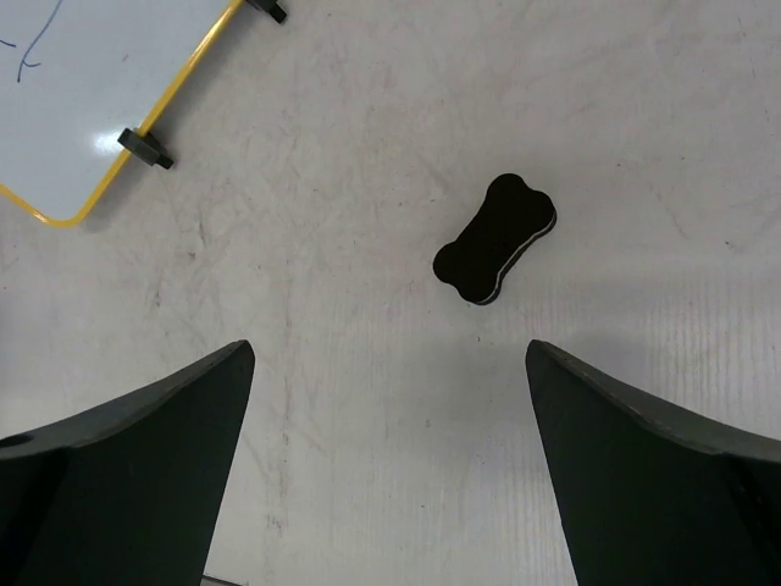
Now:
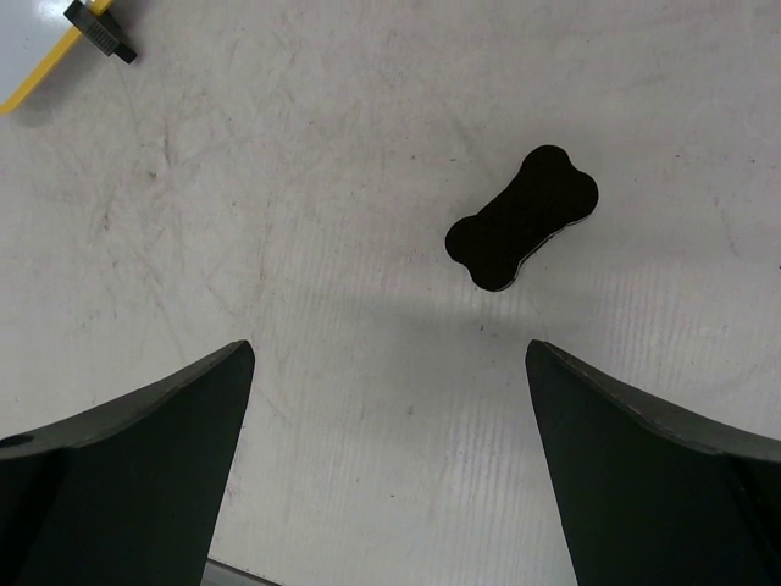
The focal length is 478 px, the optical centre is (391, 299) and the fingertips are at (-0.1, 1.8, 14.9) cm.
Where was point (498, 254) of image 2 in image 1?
[479, 271]
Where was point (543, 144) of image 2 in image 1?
[501, 174]
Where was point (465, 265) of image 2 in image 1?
[453, 284]
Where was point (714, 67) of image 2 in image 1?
[634, 89]
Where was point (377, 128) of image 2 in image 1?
[368, 186]
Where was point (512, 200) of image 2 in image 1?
[483, 223]
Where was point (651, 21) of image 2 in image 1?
[575, 63]
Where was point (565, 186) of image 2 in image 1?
[525, 204]
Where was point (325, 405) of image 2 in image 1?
[353, 430]
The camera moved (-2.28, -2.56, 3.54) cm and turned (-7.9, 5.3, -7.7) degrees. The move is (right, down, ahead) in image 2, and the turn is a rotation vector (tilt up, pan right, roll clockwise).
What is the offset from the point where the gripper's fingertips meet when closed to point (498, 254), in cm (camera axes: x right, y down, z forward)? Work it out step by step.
Match in image 1: (479, 271)
Lens distortion: small
Corrected for the turn = (479, 271) rotated by (7.9, -5.3, 7.7) degrees = (442, 214)
Disparity in x = 442 − 498 = -56 px
Pixels from centre = 442 − 391 = 51 px
Depth = (focal length × move right − pixels from centre × move ahead) / disparity = (478 × (-2.28) − 51 × 3.54) / (-56) = (-1089.84 − 180.54) / (-56) = -1270.38 / (-56) = 22.7 cm
Right of the camera = (x − centre x) × depth / focal length = (498 − 391) × 22.7 / 478 = 5.1 cm
Down from the camera = (y − centre y) × depth / focal length = (254 − 299) × 22.7 / 478 = -2.1 cm
From the fingertips = (right, down, depth) − fingertips = (5.1, -2.1, 22.7) − (-0.1, 1.8, 14.9) = (5.2, -3.9, 7.8) cm
Between the fingers? no
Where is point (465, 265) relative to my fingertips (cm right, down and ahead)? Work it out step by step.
Match in image 1: (453, 284)
Lens distortion: small
Corrected for the turn = (453, 284) rotated by (7.9, -5.3, 7.7) degrees = (415, 223)
Disparity in x = 415 − 465 = -50 px
Pixels from centre = 415 − 391 = 24 px
Depth = (focal length × move right − pixels from centre × move ahead) / disparity = (478 × (-2.28) − 24 × 3.54) / (-50) = (-1089.84 − 84.96) / (-50) = -1174.8 / (-50) = 23.5 cm
Right of the camera = (x − centre x) × depth / focal length = (465 − 391) × 23.5 / 478 = 3.6 cm
Down from the camera = (y − centre y) × depth / focal length = (265 − 299) × 23.5 / 478 = -1.7 cm
From the fingertips = (right, down, depth) − fingertips = (3.6, -1.7, 23.5) − (-0.1, 1.8, 14.9) = (3.7, -3.5, 8.6) cm
Between the fingers? no
